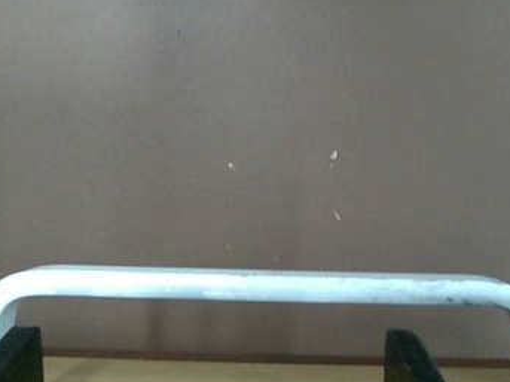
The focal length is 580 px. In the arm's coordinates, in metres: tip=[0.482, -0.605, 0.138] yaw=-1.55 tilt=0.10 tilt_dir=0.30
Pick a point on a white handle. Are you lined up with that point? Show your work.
White handle: pixel (84, 281)
Going straight down, the gripper lands at: (241, 260)
Gap right in the picture ≈ -0.041 m
Gap up in the picture ≈ 0.021 m (as if seen from straight overhead; perspective puts the point's pixel below the landing spot)
Picture right, in the arm's axes = (cos(yaw), sin(yaw)) = (cos(-1.55), sin(-1.55)) = (0.021, -1.000)
Picture up, in the arm's axes = (-sin(yaw), cos(yaw)) = (1.000, 0.021)
Move = gap right × picture right + gap up × picture up = -0.041 × (0.021, -1.000) + 0.021 × (1.000, 0.021) = (0.020, 0.041) m
Target = tip + move = (0.482, -0.605) + (0.020, 0.041) = (0.502, -0.564) m
Length of the move = √(0.020² + 0.041²) = 0.046 m
Lined up (within 0.02 m)? 0.046 ≥ 0.02, so no
